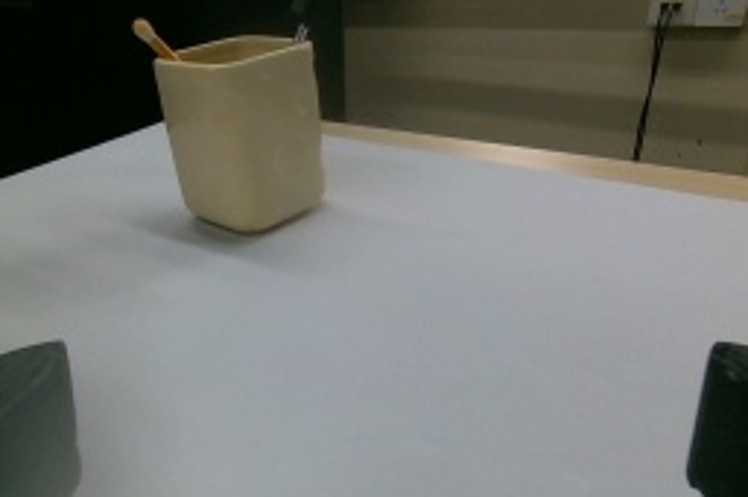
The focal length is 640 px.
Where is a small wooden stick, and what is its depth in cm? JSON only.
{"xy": [144, 33], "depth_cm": 39.6}
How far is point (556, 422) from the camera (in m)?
0.245
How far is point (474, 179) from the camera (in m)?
0.464
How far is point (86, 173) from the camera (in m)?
0.576
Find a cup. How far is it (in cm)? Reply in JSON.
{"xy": [241, 97], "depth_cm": 37.1}
